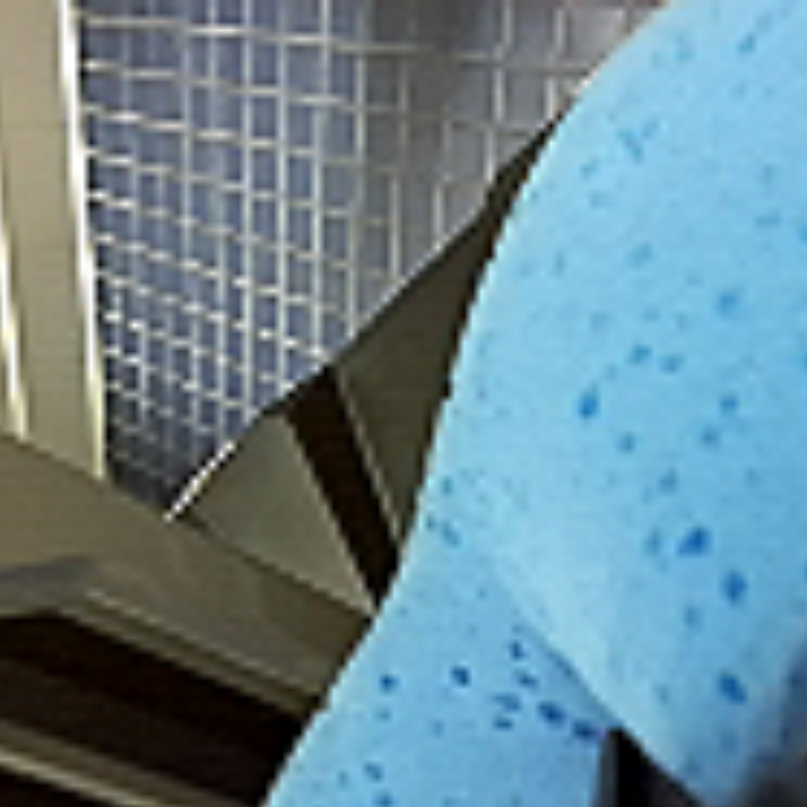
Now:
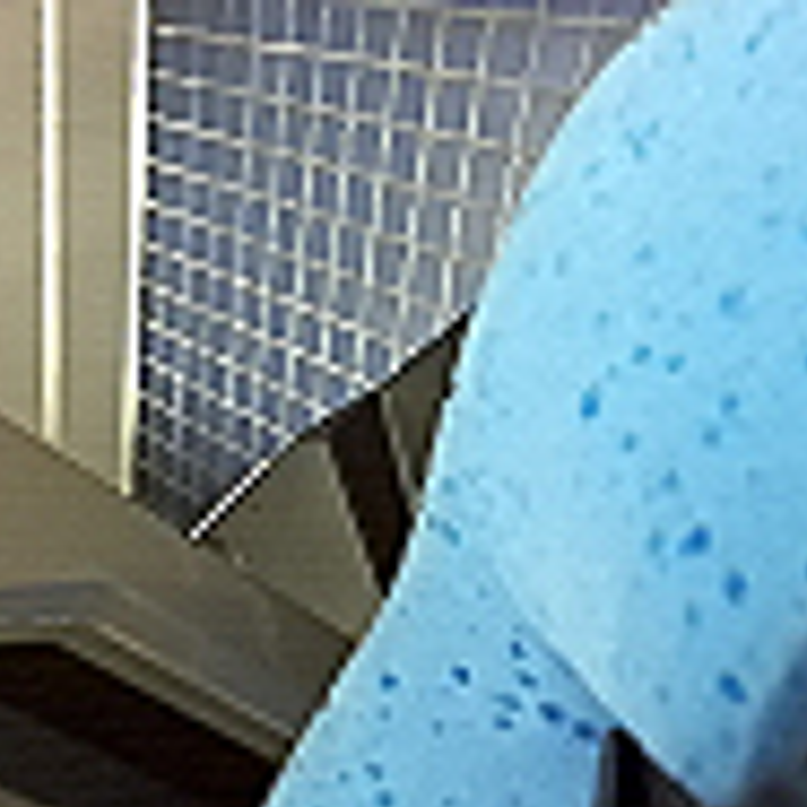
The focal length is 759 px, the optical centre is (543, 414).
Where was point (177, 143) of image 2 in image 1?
[119, 134]
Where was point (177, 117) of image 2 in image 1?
[118, 108]
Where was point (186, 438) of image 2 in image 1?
[151, 421]
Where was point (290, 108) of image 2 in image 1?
[221, 90]
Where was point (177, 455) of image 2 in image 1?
[145, 439]
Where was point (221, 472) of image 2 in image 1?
[191, 454]
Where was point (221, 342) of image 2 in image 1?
[182, 328]
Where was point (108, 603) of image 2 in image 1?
[102, 577]
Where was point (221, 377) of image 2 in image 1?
[184, 362]
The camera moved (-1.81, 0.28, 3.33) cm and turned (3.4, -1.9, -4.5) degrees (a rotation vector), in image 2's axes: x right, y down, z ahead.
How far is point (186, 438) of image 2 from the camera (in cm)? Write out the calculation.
Same point in image 1: (151, 421)
Lens distortion: small
With the camera's turn undone = (151, 421) rotated by (-3.4, 1.9, 4.5) degrees = (181, 436)
Parallax in x = 181 - 186 = -5 px, too small to triangulate
Depth ~ 102.2 cm
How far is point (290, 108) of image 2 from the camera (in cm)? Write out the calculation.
Same point in image 1: (221, 90)
Lens distortion: small
With the camera's turn undone = (221, 90) rotated by (-3.4, 1.9, 4.5) degrees = (281, 123)
Parallax in y = 123 - 108 = 15 px
Pixels from centre = 123 - 414 = -291 px
Depth = (focal length * move down - pixels from centre * move ahead) / parallax = (759 * 0.28 - (-291) * 3.33) / 15 = (212.52 - (-969.03)) / 15 = 1181.55 / 15 = 78.8 cm
